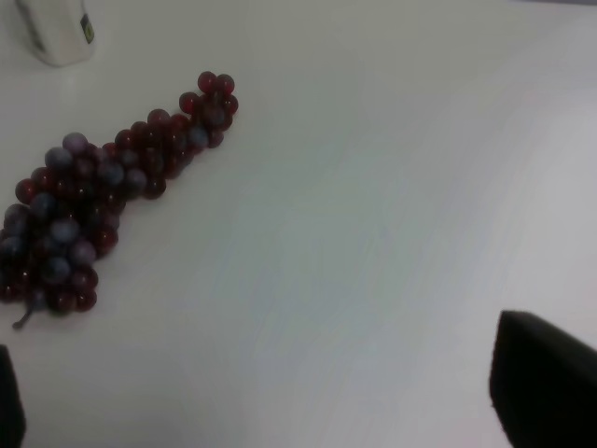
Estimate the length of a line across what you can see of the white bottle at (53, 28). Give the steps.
Physical span ≈ 5.6 cm
Edge pixels: (29, 36), (90, 17)
Apparent span = sqrt((90 - 29)^2 + (36 - 17)^2) = 64 px
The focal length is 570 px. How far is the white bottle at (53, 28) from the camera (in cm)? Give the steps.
Depth = focal length * physical span / apparent span = 570 * 5.6 / 64 = 49.9 cm
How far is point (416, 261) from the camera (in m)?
0.42
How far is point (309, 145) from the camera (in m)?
0.49
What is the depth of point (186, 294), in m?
0.41
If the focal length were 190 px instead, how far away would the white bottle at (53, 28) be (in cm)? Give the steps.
Depth = focal length * physical span / apparent span = 190 * 5.6 / 64 = 16.6 cm
